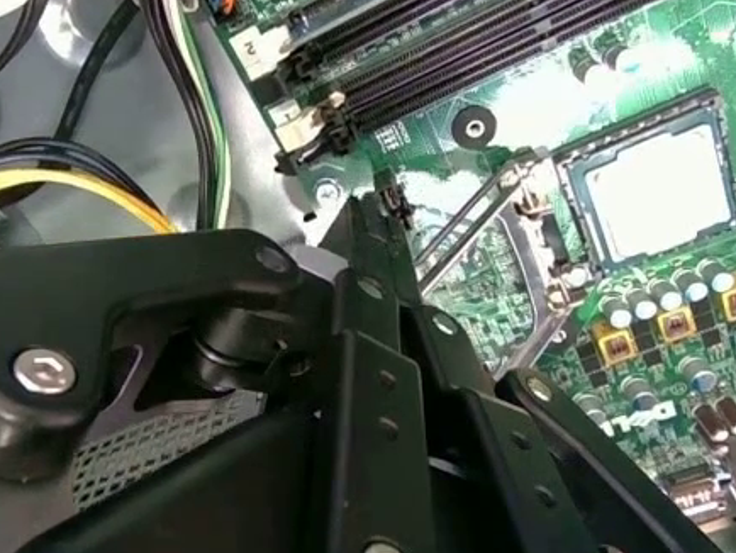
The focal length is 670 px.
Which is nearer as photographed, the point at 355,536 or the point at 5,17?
the point at 355,536

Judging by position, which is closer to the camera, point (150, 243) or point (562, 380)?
point (150, 243)

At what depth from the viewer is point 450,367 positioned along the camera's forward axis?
4.56 inches

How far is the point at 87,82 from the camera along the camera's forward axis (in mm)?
180

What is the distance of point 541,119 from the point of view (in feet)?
0.599

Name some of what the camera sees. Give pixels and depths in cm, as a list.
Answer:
- cpu (653, 189): 18.5 cm
- raised frame lever (487, 224): 19.8 cm

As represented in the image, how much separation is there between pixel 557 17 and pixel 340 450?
13.0cm

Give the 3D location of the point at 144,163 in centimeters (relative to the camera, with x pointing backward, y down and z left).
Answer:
(-19.5, -3.4, 6.6)

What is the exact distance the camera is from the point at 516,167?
0.187 meters

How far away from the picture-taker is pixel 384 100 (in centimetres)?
17.4

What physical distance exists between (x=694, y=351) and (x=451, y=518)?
168 millimetres

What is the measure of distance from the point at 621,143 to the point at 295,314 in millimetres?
112

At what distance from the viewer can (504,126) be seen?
183mm

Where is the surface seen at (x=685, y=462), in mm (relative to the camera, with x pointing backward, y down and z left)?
(-248, 67, -114)

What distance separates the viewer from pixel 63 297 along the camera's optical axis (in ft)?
0.267

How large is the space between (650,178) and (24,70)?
17.4 cm

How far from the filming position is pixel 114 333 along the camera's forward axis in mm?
86

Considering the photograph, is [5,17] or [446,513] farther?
[5,17]
